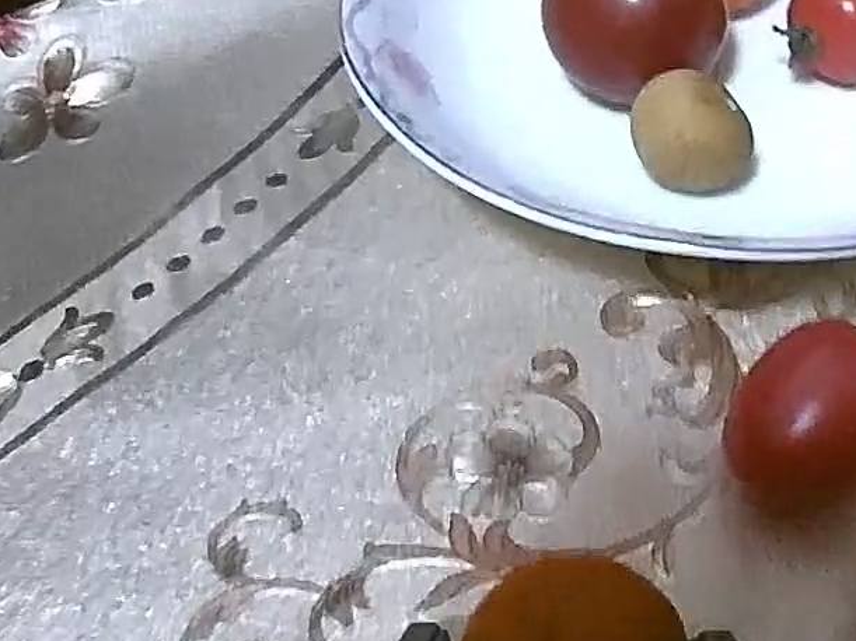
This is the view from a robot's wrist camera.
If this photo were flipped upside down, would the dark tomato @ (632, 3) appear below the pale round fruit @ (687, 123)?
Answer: yes
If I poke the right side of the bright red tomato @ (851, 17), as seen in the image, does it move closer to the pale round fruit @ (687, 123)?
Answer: yes
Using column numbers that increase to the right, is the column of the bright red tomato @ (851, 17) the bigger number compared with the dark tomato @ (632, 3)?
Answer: yes
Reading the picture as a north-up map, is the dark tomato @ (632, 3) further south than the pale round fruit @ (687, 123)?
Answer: no
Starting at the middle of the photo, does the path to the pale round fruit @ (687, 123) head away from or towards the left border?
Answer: away from
